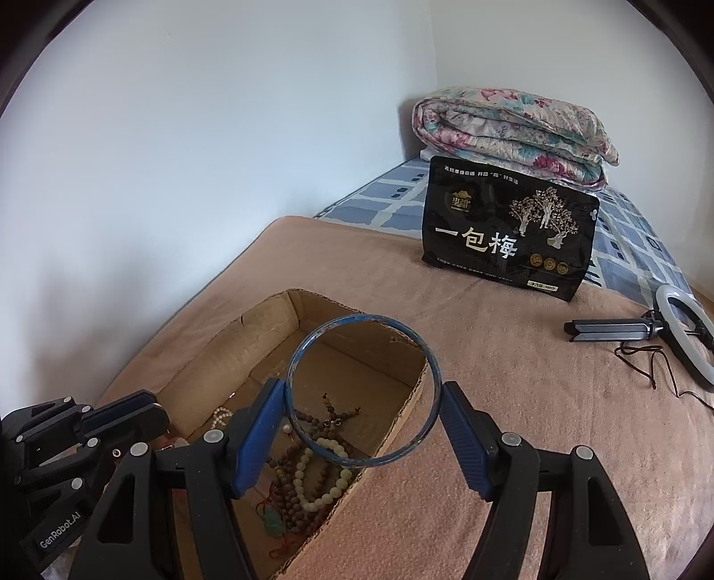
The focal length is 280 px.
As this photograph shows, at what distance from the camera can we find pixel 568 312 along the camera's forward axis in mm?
293

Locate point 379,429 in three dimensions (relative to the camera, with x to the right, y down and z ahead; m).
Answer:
(0.018, 0.102, 0.218)

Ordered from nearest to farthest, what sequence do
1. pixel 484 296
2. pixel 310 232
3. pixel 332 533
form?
pixel 332 533 < pixel 484 296 < pixel 310 232

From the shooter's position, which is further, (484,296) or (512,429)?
(484,296)

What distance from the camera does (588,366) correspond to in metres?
0.231

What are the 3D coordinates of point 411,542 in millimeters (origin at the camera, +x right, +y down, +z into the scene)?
(39, 174, 148)

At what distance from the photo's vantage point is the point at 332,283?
375 millimetres

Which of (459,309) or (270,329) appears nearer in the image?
(270,329)

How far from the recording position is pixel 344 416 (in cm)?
22.8

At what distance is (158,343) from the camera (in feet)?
1.042

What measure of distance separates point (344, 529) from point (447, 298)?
28.1 cm

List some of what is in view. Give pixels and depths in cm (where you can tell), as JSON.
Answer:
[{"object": "blue bangle", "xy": [424, 357]}, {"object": "black snack bag", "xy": [509, 232], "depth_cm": 30.7}, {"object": "folded floral quilt", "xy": [513, 130], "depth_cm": 65.5}, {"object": "open cardboard box", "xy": [263, 330], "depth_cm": 27.7}]

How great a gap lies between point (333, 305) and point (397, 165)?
33.34 inches

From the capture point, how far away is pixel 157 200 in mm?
292

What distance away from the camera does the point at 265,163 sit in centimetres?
43.9

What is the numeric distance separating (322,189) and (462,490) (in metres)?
0.630

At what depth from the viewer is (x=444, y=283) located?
355 mm

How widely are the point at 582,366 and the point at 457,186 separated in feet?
0.887
